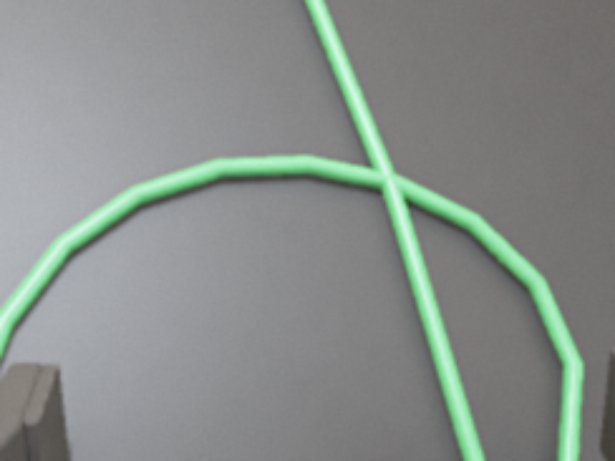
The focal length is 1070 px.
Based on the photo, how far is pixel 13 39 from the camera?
0.190 meters

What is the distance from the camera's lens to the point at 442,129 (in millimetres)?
202

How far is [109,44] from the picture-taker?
19.4 cm

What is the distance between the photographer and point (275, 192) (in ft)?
0.616

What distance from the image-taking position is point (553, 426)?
0.180m

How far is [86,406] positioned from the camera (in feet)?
0.538

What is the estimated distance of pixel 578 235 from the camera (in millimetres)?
198

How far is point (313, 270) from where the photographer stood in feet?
0.600

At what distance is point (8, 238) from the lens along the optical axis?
0.173 m
